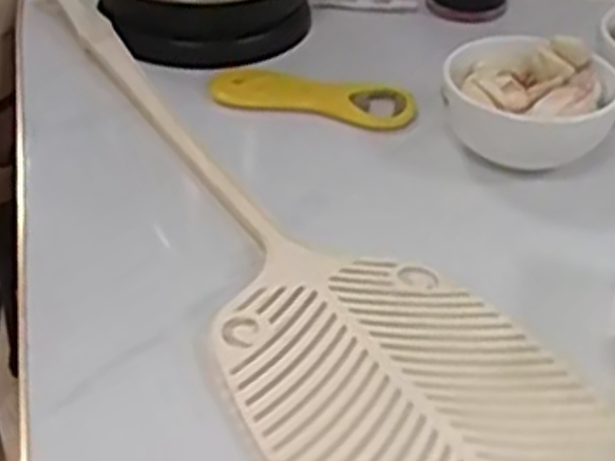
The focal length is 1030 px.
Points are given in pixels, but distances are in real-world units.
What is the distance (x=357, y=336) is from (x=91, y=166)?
283 mm

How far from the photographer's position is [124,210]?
0.751 m

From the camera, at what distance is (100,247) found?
2.518ft

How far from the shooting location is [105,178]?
709mm

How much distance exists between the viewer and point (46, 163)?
66.2cm

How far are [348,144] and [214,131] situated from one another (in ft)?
0.313

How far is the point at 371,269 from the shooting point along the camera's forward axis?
1.679 feet

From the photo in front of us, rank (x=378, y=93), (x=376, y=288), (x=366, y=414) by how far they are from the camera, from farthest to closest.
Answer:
(x=378, y=93) → (x=376, y=288) → (x=366, y=414)

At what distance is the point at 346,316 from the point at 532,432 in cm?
10.0

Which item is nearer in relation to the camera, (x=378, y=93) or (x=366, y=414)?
(x=366, y=414)

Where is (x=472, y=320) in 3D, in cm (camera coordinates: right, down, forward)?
(7.8, 4.3, 49.4)

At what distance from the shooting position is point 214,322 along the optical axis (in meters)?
0.475

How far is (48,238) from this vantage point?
28.72 inches

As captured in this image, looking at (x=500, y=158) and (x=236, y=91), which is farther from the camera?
(x=236, y=91)

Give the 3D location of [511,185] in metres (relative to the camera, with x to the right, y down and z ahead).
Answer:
(0.117, -0.026, 0.601)

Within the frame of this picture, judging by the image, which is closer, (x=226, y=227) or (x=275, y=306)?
(x=275, y=306)

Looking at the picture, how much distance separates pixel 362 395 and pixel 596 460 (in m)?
0.099

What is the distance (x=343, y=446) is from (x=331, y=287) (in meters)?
0.094

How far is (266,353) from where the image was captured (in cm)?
46.3

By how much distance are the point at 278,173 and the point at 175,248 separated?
0.161 m

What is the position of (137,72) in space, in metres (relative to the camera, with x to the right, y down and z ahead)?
(-0.119, -0.111, 0.711)

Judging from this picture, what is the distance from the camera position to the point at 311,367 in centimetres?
46.3

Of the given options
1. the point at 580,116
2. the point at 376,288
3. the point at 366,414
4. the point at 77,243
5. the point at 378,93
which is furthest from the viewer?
the point at 77,243
